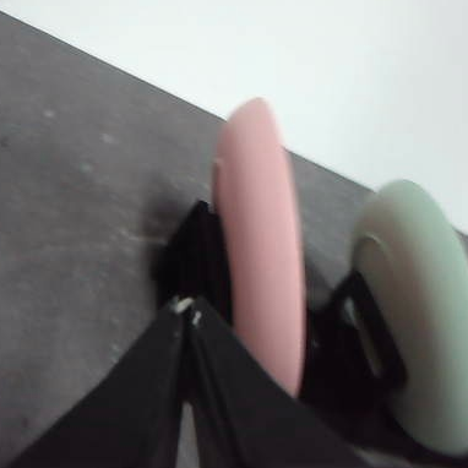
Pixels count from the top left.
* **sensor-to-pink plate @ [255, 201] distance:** 306 mm
